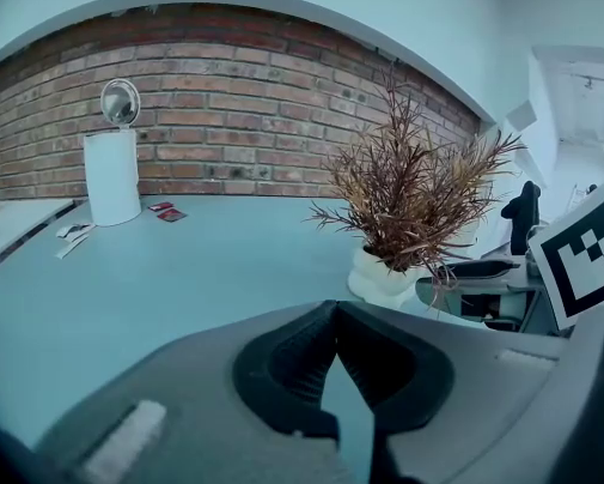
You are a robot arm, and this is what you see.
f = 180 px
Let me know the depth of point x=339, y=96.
Somewhere near 52.8 centimetres.
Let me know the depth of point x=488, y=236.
Somewhere near 103.4 centimetres.
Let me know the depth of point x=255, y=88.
Somewhere near 46.2 centimetres.
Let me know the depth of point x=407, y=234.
Somewhere near 16.1 centimetres.
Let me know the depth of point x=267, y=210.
Somewhere near 53.0 centimetres.
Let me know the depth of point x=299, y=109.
Somewhere near 52.8 centimetres.
